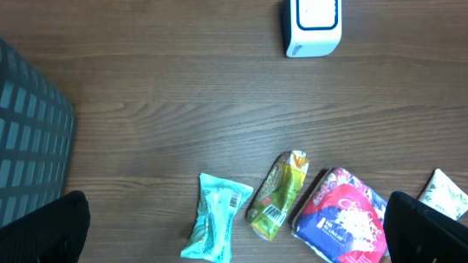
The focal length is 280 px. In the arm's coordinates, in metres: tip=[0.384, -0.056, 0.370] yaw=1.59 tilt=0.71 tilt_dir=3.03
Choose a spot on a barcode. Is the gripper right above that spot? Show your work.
Barcode: pixel (271, 211)
Going straight down, the gripper lands at: (203, 185)
Offset right in the picture: about 0.097 m
Offset up in the picture: about -0.035 m
Picture right, in the arm's axes = (cos(yaw), sin(yaw)) = (cos(1.59), sin(1.59)) = (-0.019, 1.000)
Picture up, in the arm's axes = (-sin(yaw), cos(yaw)) = (-1.000, -0.019)
Move = offset right * picture right + offset up * picture up = 0.097 * (-0.019, 1.000) + (-0.035) * (-1.000, -0.019) = (0.033, 0.098) m
New position = tip + move = (0.384, -0.056) + (0.033, 0.098) = (0.417, 0.042) m
Length of the move = sqrt(0.033^2 + 0.098^2) = 0.103 m
Lined up (within 0.02 m)? 0.103 >= 0.02, so no
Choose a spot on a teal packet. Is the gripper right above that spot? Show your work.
Teal packet: pixel (225, 194)
Going straight down, the gripper lands at: (203, 185)
Offset right in the picture: about 0.034 m
Offset up in the picture: about -0.013 m
Picture right, in the arm's axes = (cos(yaw), sin(yaw)) = (cos(1.59), sin(1.59)) = (-0.019, 1.000)
Picture up, in the arm's axes = (-sin(yaw), cos(yaw)) = (-1.000, -0.019)
Move = offset right * picture right + offset up * picture up = 0.034 * (-0.019, 1.000) + (-0.013) * (-1.000, -0.019) = (0.012, 0.034) m
New position = tip + move = (0.384, -0.056) + (0.012, 0.034) = (0.396, -0.022) m
Length of the move = sqrt(0.012^2 + 0.034^2) = 0.036 m
Lined up (within 0.02 m)? 0.036 >= 0.02, so no
